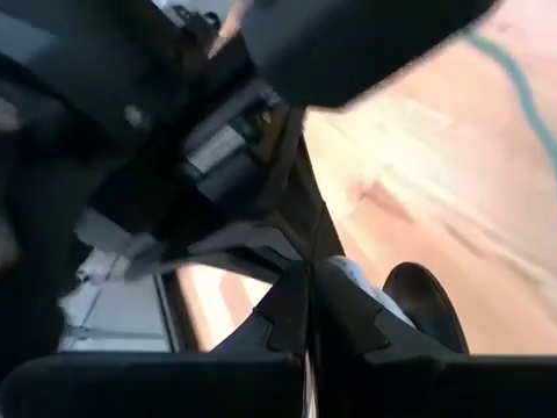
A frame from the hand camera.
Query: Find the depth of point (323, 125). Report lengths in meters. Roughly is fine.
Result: Close to 0.28 meters.
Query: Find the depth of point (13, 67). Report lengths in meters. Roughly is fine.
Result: Close to 0.07 meters.
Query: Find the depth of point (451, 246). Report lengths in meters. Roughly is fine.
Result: Close to 0.18 meters.
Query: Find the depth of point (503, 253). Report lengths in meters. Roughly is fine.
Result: Close to 0.17 meters.
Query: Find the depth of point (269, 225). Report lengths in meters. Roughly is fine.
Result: Close to 0.12 meters.
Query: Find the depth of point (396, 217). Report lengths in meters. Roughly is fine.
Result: Close to 0.21 meters.
